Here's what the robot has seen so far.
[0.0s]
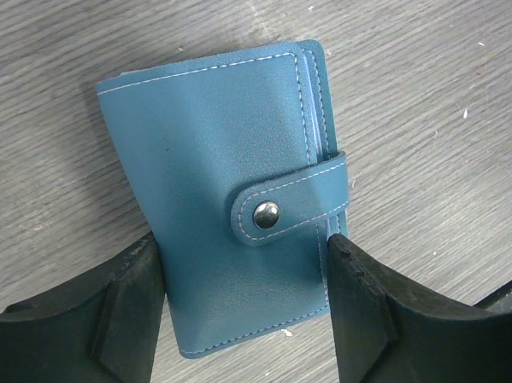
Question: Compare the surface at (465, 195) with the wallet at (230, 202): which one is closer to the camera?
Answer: wallet at (230, 202)

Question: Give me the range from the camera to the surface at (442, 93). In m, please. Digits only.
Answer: 0.179

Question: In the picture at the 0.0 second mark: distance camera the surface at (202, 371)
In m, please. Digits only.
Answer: 0.182

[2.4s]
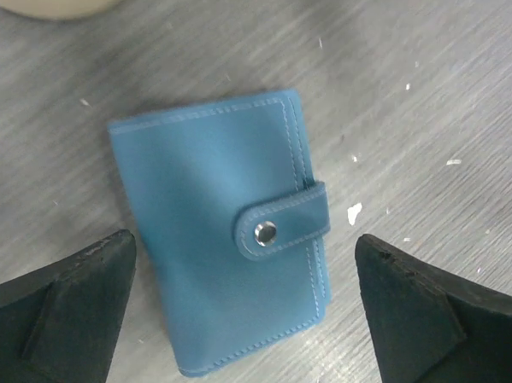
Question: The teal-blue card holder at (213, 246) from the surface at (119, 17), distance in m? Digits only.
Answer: 0.094

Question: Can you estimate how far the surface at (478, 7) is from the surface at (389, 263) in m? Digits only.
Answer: 0.155

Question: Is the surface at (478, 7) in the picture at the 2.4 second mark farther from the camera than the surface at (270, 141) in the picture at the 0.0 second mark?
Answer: Yes.

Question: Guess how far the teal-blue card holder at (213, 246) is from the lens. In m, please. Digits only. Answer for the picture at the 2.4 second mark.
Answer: 0.140

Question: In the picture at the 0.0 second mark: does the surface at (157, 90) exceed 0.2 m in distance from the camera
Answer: No.

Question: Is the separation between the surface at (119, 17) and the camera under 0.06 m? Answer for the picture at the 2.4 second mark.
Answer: No.

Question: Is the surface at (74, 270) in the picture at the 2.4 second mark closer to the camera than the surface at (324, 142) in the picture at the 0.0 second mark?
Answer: Yes.

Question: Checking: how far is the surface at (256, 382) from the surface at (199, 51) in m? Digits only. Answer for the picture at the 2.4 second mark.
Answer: 0.160

